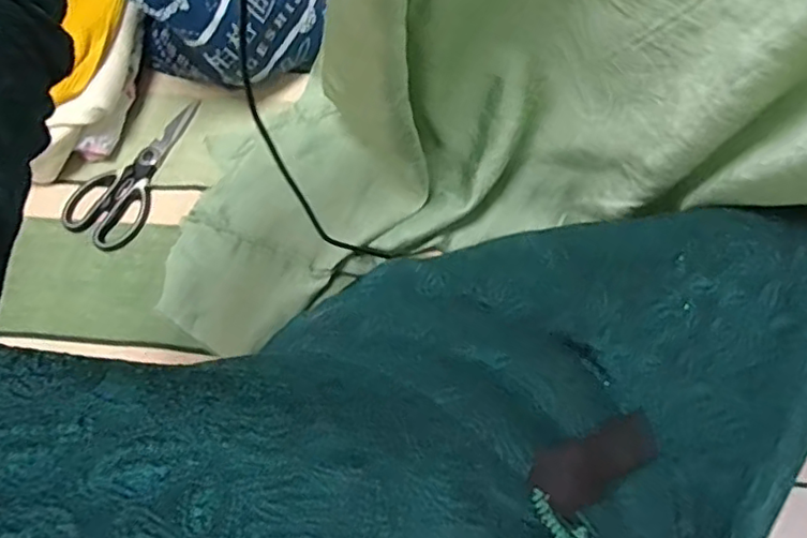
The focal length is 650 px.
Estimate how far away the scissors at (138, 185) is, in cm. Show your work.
Edge pixels: (60, 215), (196, 111)
Real span across the view ≈ 19.4 cm
Span in the image = √((196 - 60)² + (215 - 111)²) = 171 px
Depth = focal length · real span / span in the image = 650 · 19.4 / 171 = 73.7 cm
